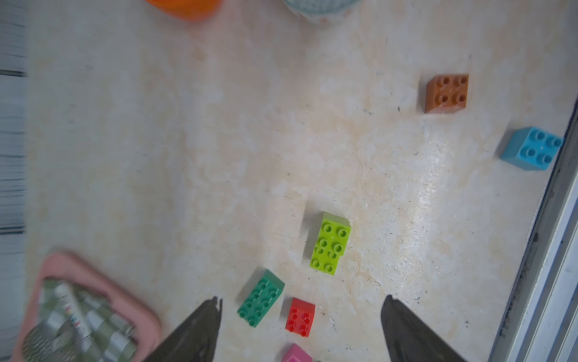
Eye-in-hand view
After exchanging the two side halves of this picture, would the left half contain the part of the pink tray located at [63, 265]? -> no
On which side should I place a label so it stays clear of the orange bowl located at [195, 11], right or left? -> right
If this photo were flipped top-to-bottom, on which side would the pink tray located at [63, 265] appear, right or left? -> left
